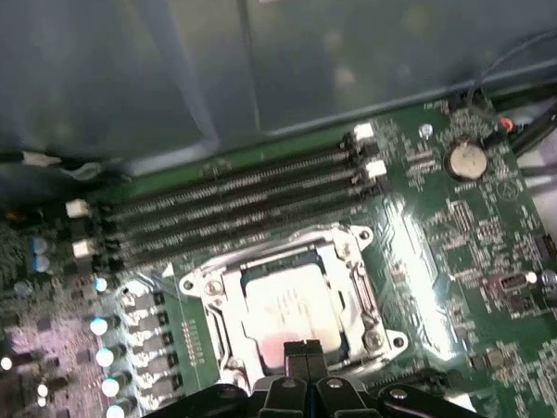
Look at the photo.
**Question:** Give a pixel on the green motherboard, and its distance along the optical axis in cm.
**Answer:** [470, 257], 19 cm

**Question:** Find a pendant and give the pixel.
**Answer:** This image doesn't seem to have a pendant in it.

